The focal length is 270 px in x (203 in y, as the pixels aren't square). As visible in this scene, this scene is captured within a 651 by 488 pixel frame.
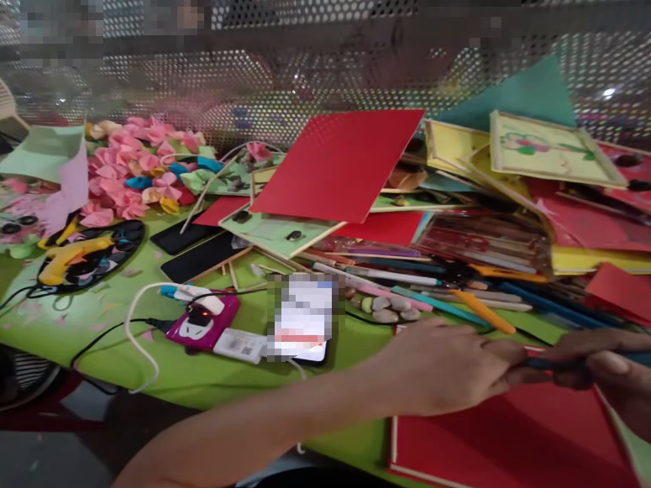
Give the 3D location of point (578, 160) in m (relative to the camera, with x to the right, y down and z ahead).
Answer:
(0.312, -0.135, 0.409)

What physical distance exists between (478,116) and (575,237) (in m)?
0.302

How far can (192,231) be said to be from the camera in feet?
1.534

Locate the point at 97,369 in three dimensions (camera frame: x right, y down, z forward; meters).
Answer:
(-0.285, 0.208, 0.273)

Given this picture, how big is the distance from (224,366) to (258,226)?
0.868 ft

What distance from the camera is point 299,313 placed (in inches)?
14.01

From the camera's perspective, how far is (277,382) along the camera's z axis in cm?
27.8

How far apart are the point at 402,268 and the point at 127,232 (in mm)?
495

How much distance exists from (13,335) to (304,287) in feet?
1.391

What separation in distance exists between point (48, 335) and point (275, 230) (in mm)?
375

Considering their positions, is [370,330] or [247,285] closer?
[370,330]

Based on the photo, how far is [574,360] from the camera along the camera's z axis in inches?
8.04

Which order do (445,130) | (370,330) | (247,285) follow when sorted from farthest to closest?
(445,130) > (247,285) > (370,330)

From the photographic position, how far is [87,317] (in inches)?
12.68

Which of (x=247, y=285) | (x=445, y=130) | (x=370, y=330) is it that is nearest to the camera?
(x=370, y=330)

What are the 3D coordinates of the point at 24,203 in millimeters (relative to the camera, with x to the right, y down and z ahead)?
(-703, -131, 540)

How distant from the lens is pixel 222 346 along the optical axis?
0.280 m

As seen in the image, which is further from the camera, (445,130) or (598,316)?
(445,130)

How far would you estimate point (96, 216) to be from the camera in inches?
18.59

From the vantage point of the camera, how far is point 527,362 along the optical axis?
21.4 centimetres

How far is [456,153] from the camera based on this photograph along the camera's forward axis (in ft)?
1.319

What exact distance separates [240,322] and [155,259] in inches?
8.68
